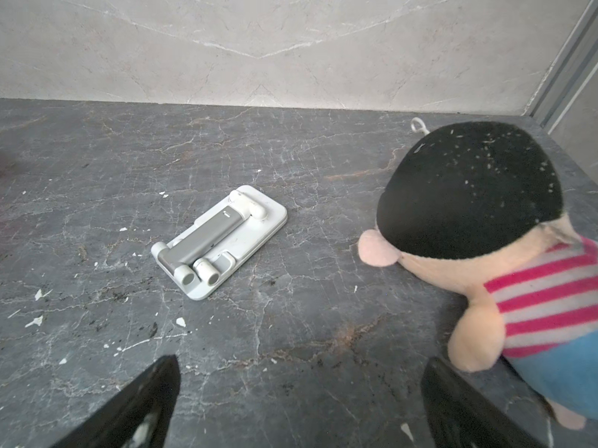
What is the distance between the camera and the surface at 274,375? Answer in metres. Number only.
0.161
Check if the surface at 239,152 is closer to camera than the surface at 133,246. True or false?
false
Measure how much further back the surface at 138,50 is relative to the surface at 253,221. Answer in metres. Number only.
0.185
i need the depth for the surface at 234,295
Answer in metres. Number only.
0.196
